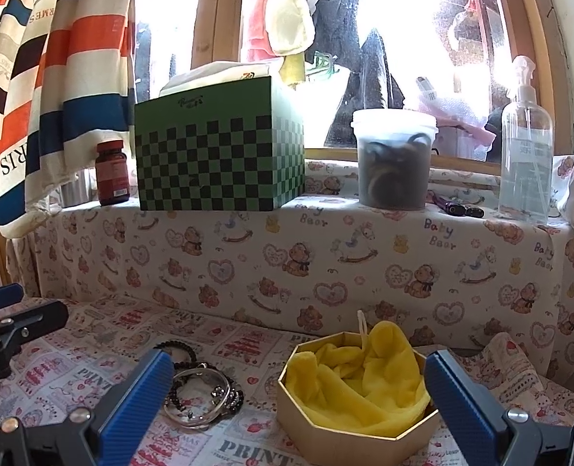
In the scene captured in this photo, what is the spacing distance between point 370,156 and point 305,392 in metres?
0.230

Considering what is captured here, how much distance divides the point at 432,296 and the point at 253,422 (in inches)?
8.42

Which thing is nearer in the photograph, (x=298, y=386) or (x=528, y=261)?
(x=298, y=386)

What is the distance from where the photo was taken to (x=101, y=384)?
0.685 feet

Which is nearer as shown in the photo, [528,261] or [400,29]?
[528,261]

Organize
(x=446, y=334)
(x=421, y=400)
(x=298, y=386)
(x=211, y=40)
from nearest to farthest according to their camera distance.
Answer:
(x=421, y=400)
(x=298, y=386)
(x=446, y=334)
(x=211, y=40)

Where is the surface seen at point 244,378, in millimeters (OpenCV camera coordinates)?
(-39, 131, 244)

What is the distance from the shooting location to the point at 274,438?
0.174 meters

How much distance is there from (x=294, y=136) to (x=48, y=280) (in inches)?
21.60

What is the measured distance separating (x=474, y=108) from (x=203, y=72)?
0.407m

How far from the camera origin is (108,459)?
0.163 feet

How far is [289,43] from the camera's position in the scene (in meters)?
0.625

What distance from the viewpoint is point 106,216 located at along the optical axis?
38.3 cm

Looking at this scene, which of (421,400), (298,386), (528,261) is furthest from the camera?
(528,261)

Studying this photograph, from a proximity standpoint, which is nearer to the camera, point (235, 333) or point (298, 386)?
point (298, 386)

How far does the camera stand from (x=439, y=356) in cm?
8.9

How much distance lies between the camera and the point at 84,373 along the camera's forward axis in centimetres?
22.0

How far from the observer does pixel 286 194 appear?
31.7cm

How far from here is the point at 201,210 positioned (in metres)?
0.327

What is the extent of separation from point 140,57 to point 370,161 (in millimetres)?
1249

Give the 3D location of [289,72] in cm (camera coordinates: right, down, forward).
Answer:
(0.2, -42.3, 69.8)

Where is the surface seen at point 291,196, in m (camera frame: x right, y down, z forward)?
(0.005, -0.042, 0.341)

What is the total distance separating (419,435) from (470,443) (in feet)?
0.378
